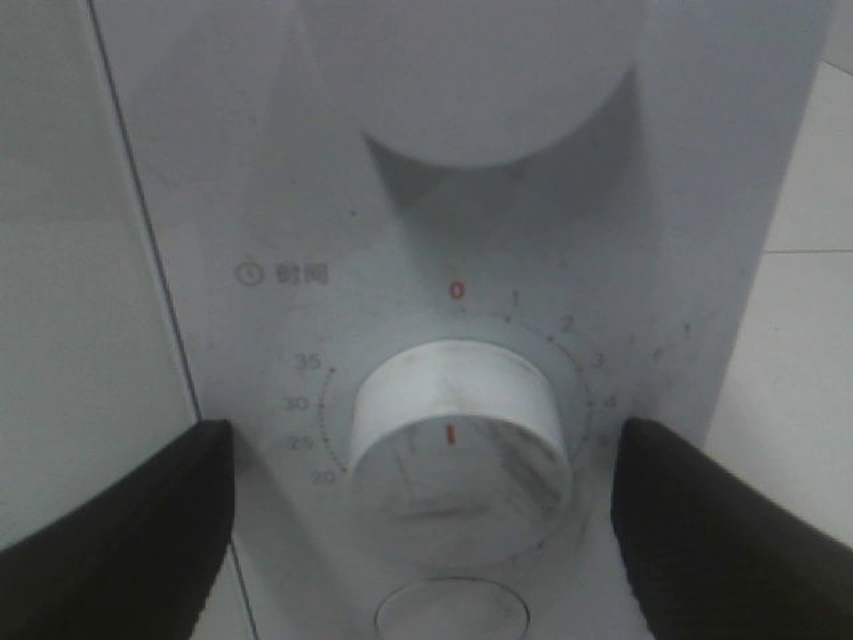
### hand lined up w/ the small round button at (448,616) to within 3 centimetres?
No

